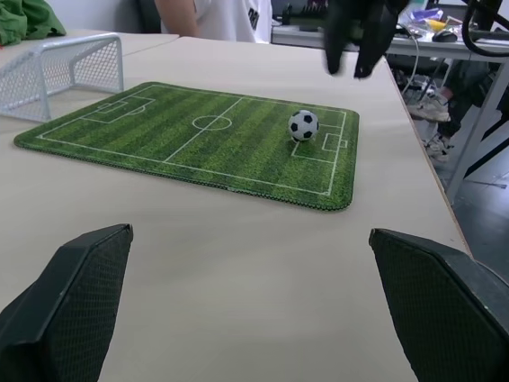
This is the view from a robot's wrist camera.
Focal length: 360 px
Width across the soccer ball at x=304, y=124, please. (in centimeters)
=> 2.1 cm
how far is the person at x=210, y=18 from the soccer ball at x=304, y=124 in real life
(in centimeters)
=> 92.3 cm
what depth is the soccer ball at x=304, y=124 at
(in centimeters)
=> 25.5 cm
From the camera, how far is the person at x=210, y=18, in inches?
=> 40.0 in
